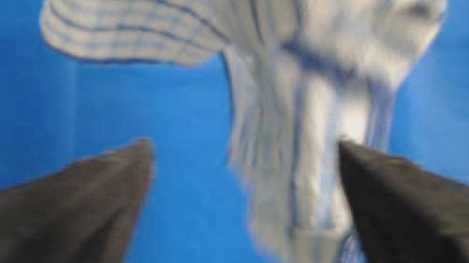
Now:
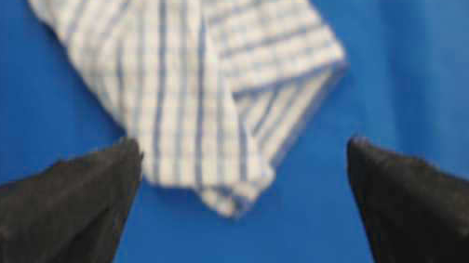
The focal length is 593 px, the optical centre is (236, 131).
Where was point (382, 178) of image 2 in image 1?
on the gripper
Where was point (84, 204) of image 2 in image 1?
on the gripper
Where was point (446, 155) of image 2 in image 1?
hidden
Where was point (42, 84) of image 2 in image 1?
hidden
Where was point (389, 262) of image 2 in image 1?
on the gripper
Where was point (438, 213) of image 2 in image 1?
on the gripper
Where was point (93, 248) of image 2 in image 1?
on the gripper
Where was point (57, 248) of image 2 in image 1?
on the gripper
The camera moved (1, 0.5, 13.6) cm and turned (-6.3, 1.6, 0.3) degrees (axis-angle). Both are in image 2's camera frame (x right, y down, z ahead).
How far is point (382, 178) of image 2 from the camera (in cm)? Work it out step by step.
Same point in image 1: it moves with the camera, so can't triangulate
Estimated depth ≈ 13.2 cm
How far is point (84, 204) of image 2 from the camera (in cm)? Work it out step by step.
Same point in image 1: it moves with the camera, so can't triangulate
Estimated depth ≈ 12.3 cm
